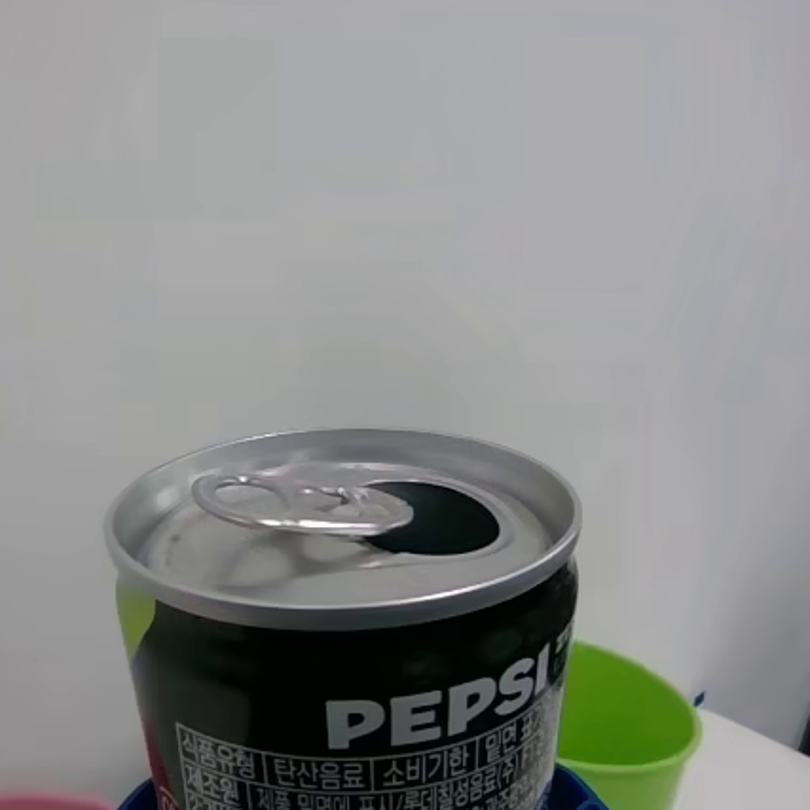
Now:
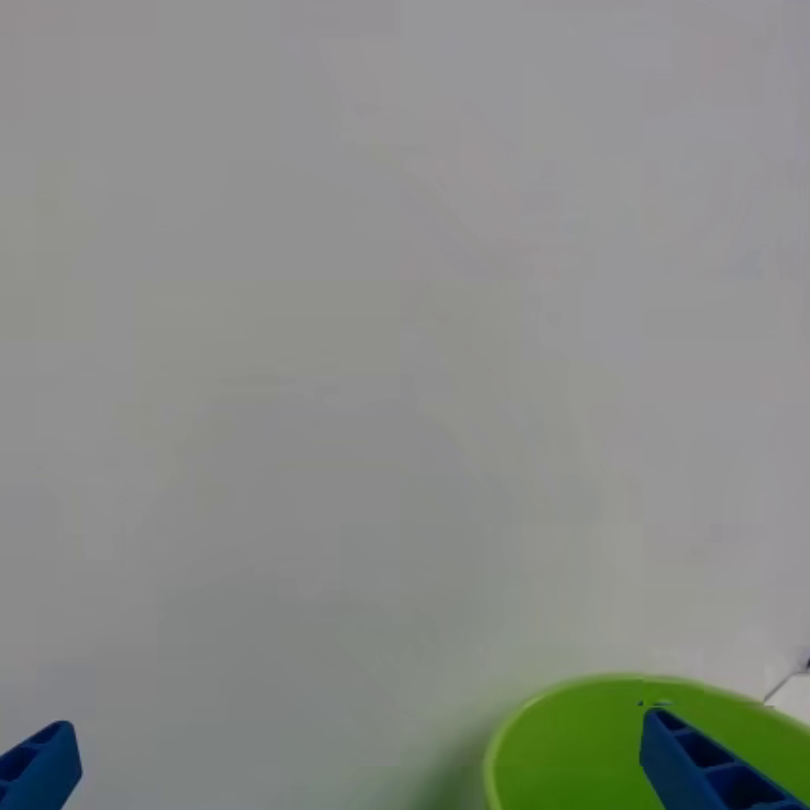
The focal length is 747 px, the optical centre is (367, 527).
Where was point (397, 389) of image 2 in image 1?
[393, 409]
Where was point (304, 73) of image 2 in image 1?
[362, 236]
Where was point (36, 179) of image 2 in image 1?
[237, 276]
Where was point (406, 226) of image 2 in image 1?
[406, 317]
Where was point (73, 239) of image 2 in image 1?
[247, 305]
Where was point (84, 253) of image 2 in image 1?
[251, 312]
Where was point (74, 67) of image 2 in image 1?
[262, 228]
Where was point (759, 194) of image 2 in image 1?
[631, 322]
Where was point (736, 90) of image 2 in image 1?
[612, 258]
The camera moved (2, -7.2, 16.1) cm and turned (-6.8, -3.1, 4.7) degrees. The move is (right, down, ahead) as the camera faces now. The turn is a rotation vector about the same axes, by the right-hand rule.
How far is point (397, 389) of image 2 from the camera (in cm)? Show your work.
Same point in image 1: (393, 409)
Lens distortion: small
Without the rotation = (393, 409) rotated by (6.8, 3.1, -4.7) degrees = (421, 312)
Shift in y = 312 − 389 = -77 px
Pixels from centre = 312 − 527 = -215 px
Depth = (focal length × move down − pixels from centre × move ahead) / shift = (747 × (-7.2) − (-215) × 16.1) / (-77) = (-5378.4 − (-3461.5)) / (-77) = -1916.9 / (-77) = 24.9 cm
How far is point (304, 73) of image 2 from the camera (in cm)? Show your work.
Same point in image 1: (362, 236)
Lens distortion: small
Without the rotation = (362, 236) rotated by (6.8, 3.1, -4.7) degrees = (374, 128)
Shift in x = 374 − 304 = 70 px
Pixels from centre = 374 − 367 = 7 px
Depth = (focal length × move right − pixels from centre × move ahead) / shift = (747 × 2 − 7 × 16.1) / 70 = (1494 − 112.7) / 70 = 1381.3 / 70 = 19.7 cm
